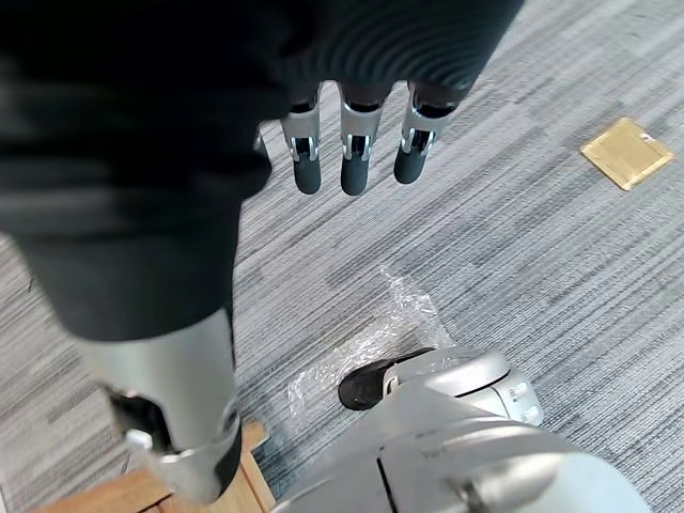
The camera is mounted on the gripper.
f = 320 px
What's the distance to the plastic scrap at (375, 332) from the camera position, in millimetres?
586
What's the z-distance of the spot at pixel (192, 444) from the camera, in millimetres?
122
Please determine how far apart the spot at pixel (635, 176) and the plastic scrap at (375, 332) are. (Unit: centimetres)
55
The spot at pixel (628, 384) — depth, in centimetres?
51
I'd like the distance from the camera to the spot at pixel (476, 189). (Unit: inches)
24
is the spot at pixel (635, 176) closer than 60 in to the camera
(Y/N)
Y.
